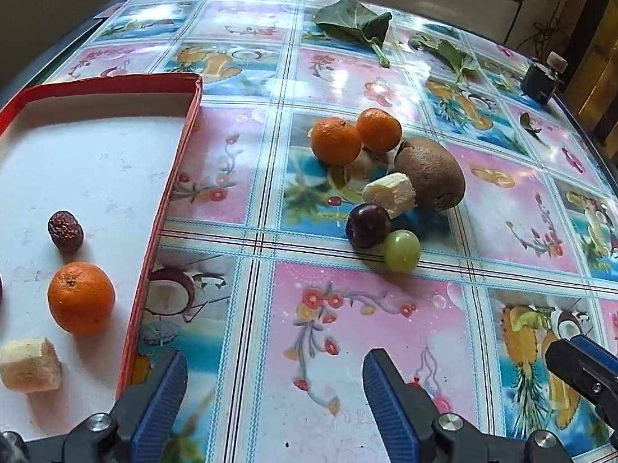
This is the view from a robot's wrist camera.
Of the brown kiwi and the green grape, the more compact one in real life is the green grape.
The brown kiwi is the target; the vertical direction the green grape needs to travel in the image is up.
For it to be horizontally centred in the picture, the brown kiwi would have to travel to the left.
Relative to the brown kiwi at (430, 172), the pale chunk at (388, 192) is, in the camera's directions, 3.0cm to the left, 1.4cm down and 0.2cm forward.
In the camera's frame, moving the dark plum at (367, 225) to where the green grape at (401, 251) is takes 1.9cm to the right, 1.5cm down and 0.4cm back.
